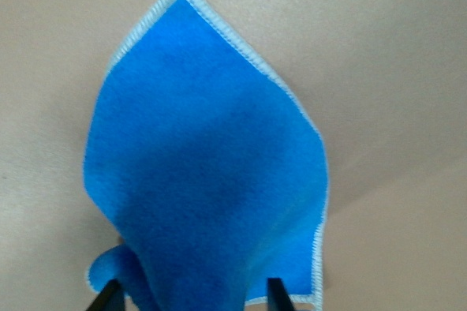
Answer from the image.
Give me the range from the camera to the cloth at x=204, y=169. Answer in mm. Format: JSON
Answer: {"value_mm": 157}
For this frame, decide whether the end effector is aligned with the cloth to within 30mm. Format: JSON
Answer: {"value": false}
